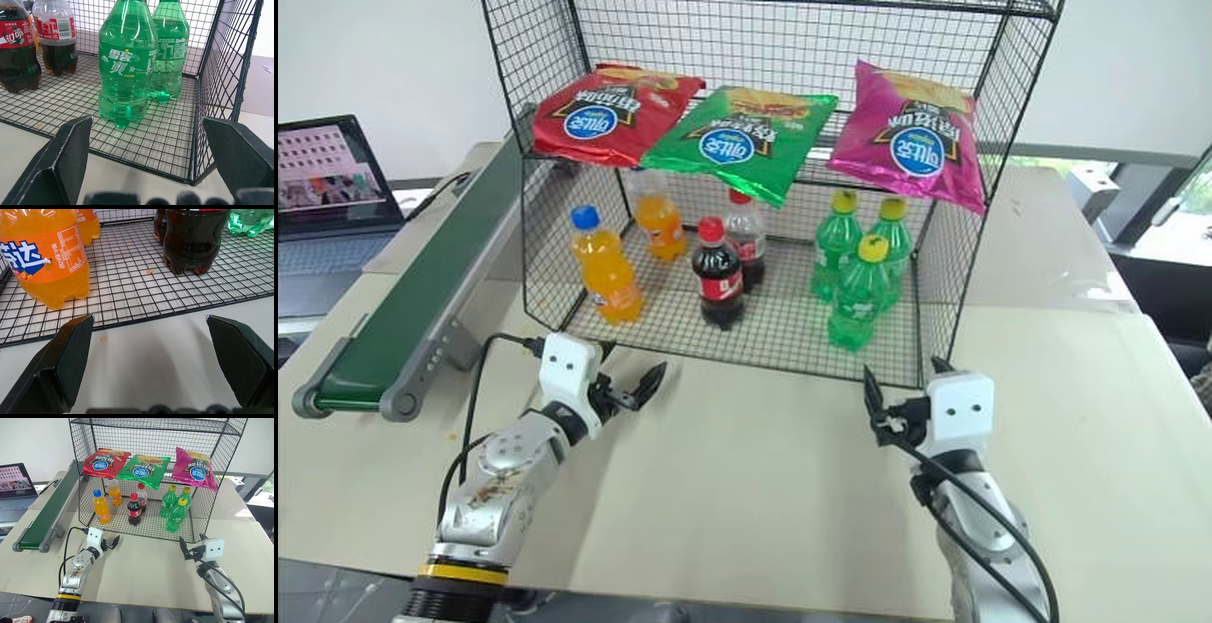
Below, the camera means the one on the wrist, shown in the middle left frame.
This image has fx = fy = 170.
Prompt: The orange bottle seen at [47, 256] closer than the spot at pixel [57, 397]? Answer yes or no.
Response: no

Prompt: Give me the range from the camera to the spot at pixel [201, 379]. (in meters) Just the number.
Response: 0.111

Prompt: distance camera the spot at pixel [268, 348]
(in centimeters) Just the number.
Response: 6.5

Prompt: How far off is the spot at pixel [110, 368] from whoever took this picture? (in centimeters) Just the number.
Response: 11.9

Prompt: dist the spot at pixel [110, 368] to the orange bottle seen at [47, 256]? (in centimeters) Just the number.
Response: 9.6

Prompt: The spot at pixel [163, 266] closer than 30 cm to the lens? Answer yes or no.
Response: yes

